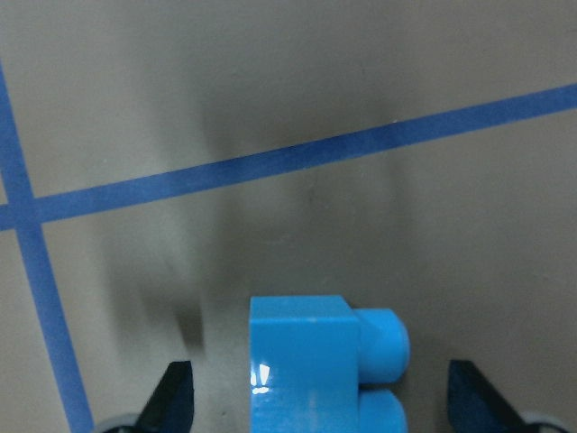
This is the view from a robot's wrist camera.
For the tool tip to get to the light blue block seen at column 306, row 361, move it 1 cm left, 1 cm up and 2 cm back.
